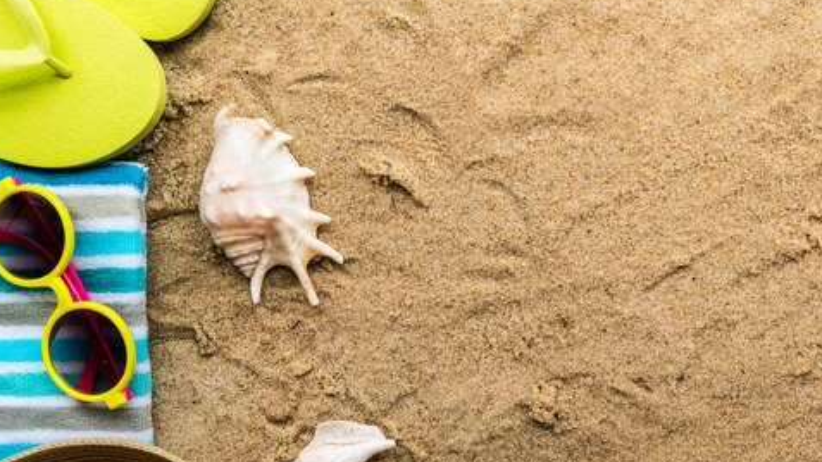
| true length of the small seashell at pixel x=261, y=202 | 125mm |
| est. length of the sunglasses frame at pixel x=61, y=292 | 144mm |
| the sunglasses lens at pixel x=88, y=350 camera depth | 591mm |
| 3D dist the sunglasses frame at pixel x=61, y=292 to the sunglasses lens at pixel x=88, y=350 | 39mm |
